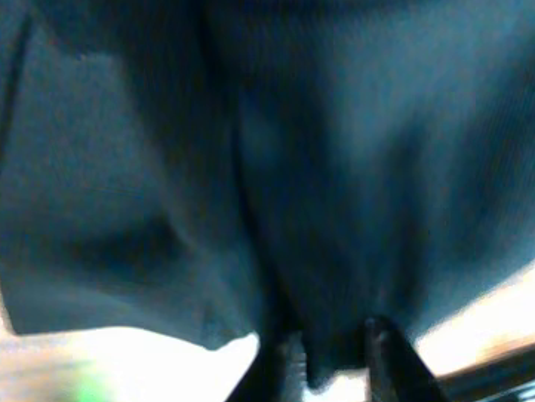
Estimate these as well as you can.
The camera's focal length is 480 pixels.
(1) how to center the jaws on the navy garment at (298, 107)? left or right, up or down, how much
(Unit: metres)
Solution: 0.010 metres left; 0.028 metres up.
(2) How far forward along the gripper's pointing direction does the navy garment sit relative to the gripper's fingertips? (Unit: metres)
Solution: Approx. 0.060 metres.
